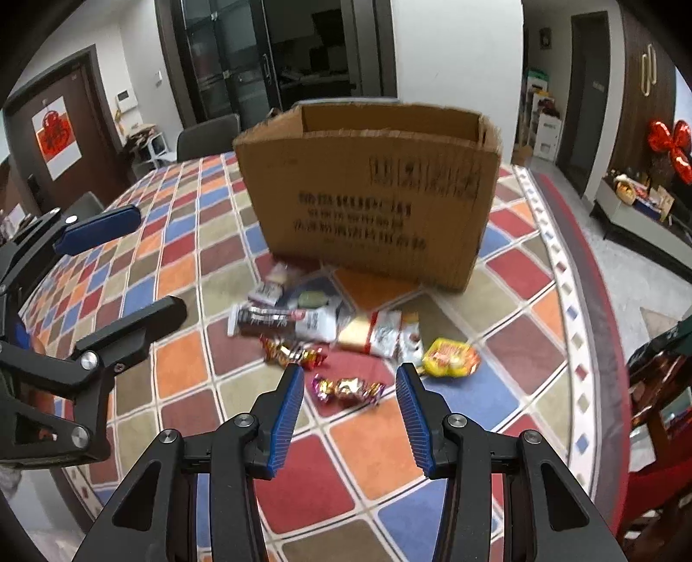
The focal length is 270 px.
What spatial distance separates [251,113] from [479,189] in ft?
6.091

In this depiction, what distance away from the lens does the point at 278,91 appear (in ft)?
3.944

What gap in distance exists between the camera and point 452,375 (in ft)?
0.627

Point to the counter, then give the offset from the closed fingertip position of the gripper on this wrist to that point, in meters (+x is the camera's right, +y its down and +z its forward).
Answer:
(364, 467), offset (0.009, 0.085, 0.034)

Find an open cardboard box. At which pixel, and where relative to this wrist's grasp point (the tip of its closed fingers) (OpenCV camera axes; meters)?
[373, 194], offset (0.017, -0.119, 0.073)

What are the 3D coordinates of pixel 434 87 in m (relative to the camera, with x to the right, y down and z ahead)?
(0.394, -0.978, 0.908)

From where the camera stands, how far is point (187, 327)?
26.1cm

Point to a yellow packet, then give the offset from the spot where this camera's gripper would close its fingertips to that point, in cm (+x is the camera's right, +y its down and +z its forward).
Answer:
(449, 356), offset (7.7, 0.9, 6.7)

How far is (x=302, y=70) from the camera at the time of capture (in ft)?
8.403

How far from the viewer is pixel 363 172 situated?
0.616 ft

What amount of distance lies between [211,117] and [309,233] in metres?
1.982

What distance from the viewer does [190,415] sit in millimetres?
195

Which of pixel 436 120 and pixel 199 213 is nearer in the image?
pixel 436 120

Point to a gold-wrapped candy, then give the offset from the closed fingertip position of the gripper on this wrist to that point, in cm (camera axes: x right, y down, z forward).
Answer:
(348,389), offset (-0.2, 3.1, 5.8)

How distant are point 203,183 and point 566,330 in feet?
2.477

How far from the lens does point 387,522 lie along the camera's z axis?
0.134 meters

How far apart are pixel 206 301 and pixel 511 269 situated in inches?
14.12

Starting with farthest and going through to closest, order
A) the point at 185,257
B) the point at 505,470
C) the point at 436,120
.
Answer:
1. the point at 185,257
2. the point at 436,120
3. the point at 505,470

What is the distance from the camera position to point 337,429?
0.605ft

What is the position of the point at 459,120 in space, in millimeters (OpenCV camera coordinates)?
(123, -200, 235)

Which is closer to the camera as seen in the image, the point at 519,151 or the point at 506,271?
the point at 506,271
